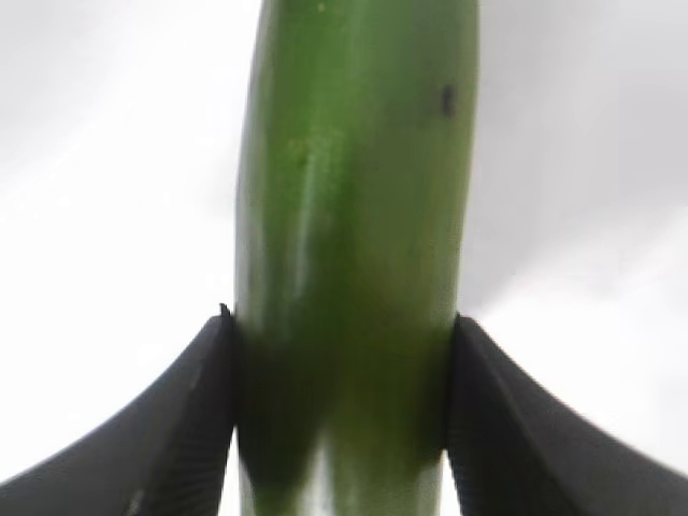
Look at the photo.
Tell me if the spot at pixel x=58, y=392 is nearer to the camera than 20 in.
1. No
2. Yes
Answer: 2
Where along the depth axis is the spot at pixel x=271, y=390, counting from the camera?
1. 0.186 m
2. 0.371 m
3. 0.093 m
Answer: 3
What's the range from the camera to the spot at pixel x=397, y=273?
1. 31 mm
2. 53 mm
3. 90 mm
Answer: 3
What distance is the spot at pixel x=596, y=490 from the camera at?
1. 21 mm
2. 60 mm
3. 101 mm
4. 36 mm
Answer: 2
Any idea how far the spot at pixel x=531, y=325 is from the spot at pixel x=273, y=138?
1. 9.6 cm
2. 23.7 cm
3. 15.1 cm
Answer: 1
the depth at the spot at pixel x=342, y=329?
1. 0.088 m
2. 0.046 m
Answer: 1
